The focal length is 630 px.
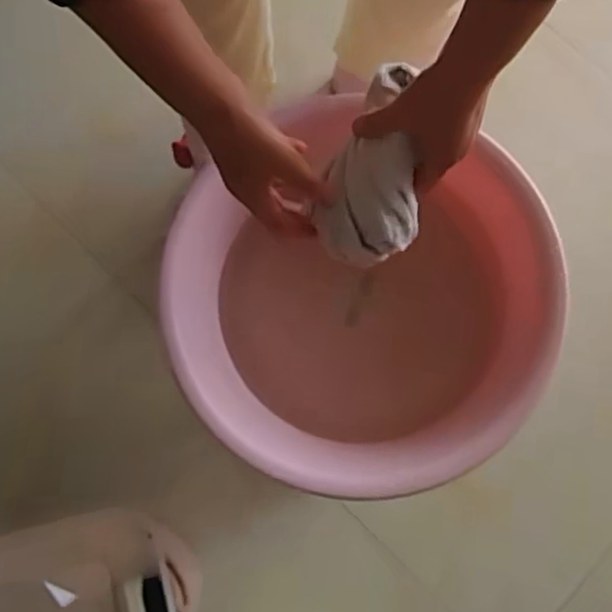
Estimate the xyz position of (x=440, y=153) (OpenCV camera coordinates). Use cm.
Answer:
(9.7, -11.0, 44.8)

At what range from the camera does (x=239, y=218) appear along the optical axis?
701 millimetres

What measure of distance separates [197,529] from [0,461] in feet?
1.17

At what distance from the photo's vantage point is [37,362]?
3.891ft

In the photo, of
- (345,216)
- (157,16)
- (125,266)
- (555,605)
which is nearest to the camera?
(157,16)

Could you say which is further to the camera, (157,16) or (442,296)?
(442,296)

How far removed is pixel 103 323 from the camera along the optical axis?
3.324 feet

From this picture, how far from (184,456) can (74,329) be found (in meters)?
0.26

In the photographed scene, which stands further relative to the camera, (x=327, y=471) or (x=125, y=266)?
(x=125, y=266)

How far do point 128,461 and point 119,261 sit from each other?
31.1 centimetres

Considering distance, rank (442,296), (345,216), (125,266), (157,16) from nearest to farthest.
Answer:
(157,16) → (345,216) → (442,296) → (125,266)

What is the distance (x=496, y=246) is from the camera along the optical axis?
0.69 metres

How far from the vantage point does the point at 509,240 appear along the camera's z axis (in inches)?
26.89

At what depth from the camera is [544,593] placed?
92.5 centimetres

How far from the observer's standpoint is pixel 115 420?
984 millimetres

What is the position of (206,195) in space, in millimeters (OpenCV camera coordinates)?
(-99, -111, 640)

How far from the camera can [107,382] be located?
995 mm

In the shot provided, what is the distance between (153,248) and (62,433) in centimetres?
31.8

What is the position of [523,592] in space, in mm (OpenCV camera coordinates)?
(318, 416, 927)

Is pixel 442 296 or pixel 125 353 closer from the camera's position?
pixel 442 296

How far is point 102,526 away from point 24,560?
0.245ft

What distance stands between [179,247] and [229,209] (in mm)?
90

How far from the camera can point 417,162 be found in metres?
0.47
